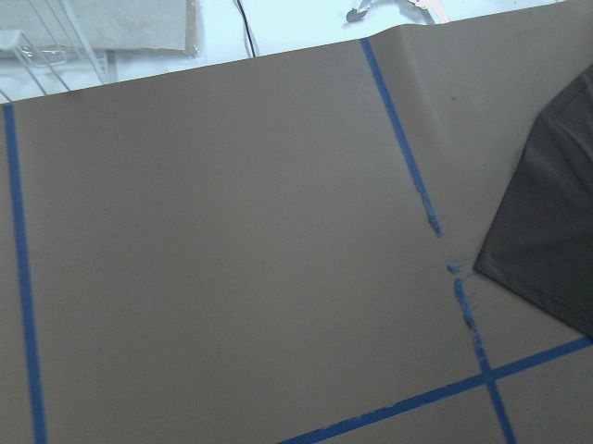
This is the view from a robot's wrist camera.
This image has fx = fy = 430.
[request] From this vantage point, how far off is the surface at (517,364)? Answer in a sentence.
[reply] The surface at (517,364) has a depth from the camera of 43.0 cm.
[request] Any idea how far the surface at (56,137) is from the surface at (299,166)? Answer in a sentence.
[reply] Between the surface at (56,137) and the surface at (299,166), the distance is 25.4 cm.
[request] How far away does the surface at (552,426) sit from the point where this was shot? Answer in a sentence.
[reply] From the lens, the surface at (552,426) is about 41.6 cm away.
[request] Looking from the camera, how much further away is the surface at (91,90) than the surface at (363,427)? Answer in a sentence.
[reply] Subtracting the depth of the surface at (363,427) from that of the surface at (91,90) gives 6.6 cm.
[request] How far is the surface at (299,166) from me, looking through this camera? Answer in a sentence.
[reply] The surface at (299,166) is at a depth of 46.6 cm.
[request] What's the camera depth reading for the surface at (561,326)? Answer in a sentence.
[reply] The range from the camera to the surface at (561,326) is 44.6 cm.
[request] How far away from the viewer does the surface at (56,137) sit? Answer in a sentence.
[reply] In this image, the depth of the surface at (56,137) is roughly 44.5 cm.
